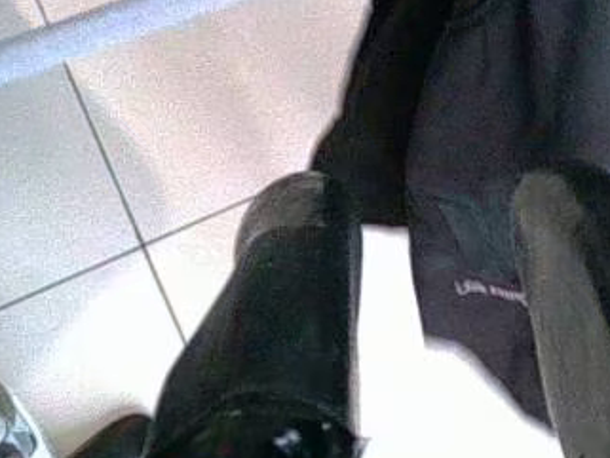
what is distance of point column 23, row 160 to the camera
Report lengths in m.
about 0.900 meters
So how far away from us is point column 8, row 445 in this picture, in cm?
about 47.7 centimeters
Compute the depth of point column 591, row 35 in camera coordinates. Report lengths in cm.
about 16.3 centimeters
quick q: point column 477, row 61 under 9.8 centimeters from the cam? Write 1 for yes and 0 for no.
0
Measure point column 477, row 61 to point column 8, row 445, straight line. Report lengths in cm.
about 40.9 centimeters
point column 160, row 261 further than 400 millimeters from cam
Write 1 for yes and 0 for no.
1
